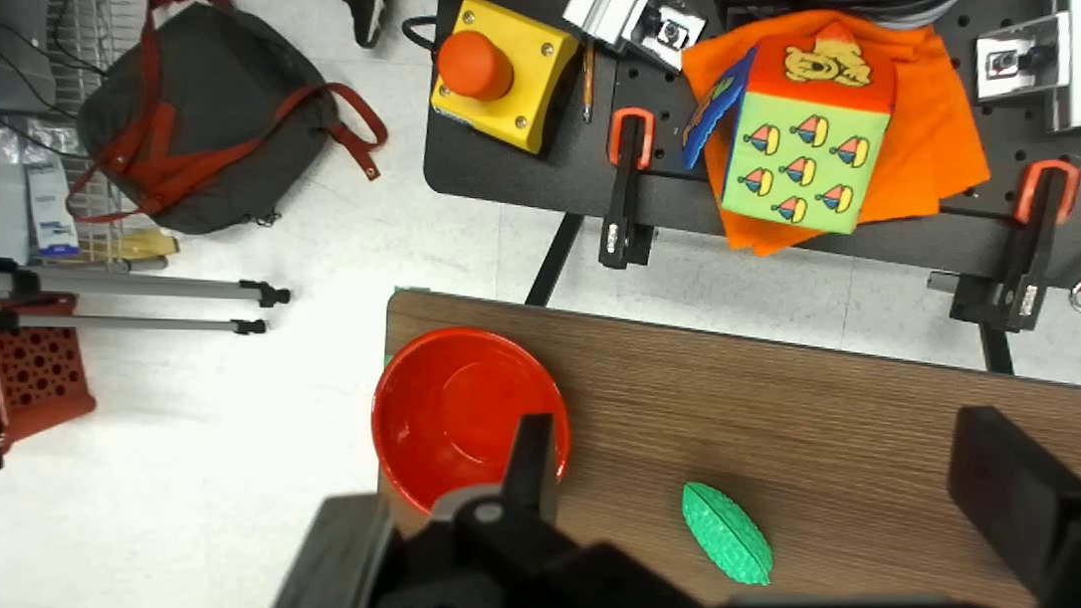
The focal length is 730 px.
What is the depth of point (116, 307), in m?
1.33
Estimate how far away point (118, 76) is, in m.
1.25
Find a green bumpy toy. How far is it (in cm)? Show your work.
Location: (729, 534)
Endpoints: (686, 484), (767, 584)
Size in the image = √((767 − 686)² + (584 − 484)²) = 129 px
Real size ≈ 9.9 cm
Depth = focal length × real size ÷ size in the image = 730 × 9.9 ÷ 129 = 56.0 cm
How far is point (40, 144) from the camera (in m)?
1.26
